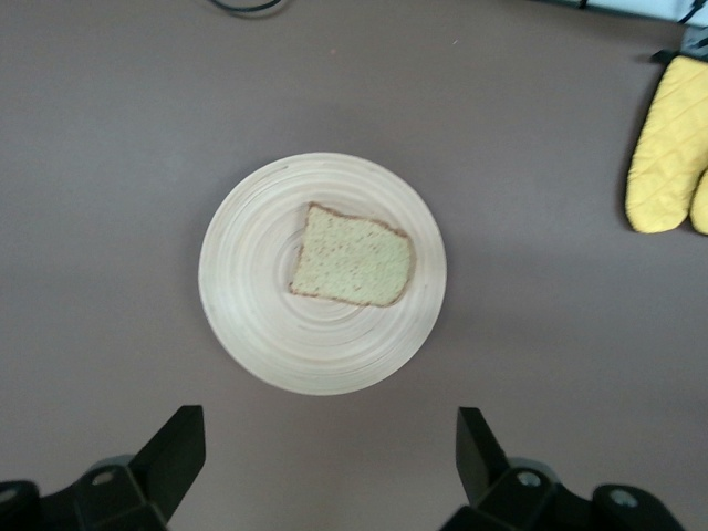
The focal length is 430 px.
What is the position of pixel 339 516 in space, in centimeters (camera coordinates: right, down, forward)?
(-2.7, 35.6, 61.6)

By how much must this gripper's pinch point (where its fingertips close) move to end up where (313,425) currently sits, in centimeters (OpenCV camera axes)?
(-5.1, 15.4, 43.1)

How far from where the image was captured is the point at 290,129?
0.540m

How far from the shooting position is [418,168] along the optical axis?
56.2 cm

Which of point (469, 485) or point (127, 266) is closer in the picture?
point (469, 485)

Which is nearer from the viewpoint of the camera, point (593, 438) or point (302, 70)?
point (302, 70)

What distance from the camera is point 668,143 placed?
56.9 cm

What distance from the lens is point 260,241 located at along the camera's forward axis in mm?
537

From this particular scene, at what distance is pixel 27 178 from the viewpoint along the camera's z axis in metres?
0.516

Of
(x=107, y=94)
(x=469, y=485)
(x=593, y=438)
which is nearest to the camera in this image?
(x=469, y=485)

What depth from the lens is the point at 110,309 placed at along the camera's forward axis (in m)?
0.547

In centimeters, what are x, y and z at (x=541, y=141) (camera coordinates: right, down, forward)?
(24.6, -17.3, 57.0)

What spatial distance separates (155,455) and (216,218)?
42.2 cm

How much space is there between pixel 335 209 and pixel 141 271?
0.261m

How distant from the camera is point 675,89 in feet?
1.825

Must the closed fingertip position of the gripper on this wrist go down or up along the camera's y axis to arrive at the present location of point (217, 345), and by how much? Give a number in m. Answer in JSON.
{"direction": "down", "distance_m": 0.038}

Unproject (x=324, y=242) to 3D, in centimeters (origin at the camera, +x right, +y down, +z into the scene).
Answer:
(-4.1, -3.4, 53.1)

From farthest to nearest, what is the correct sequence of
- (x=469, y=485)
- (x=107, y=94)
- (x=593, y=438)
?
1. (x=593, y=438)
2. (x=107, y=94)
3. (x=469, y=485)

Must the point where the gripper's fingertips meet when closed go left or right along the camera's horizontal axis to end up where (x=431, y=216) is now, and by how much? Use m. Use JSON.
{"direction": "right", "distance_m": 0.103}

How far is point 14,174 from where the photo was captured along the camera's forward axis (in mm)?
514

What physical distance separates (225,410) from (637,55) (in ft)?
2.398

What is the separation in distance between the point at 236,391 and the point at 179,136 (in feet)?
1.107

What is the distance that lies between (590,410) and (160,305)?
625 mm

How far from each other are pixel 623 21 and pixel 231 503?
2.761 feet

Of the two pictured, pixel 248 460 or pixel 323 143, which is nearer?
pixel 323 143

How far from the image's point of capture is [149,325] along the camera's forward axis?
555 millimetres

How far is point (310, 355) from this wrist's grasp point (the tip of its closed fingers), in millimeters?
401
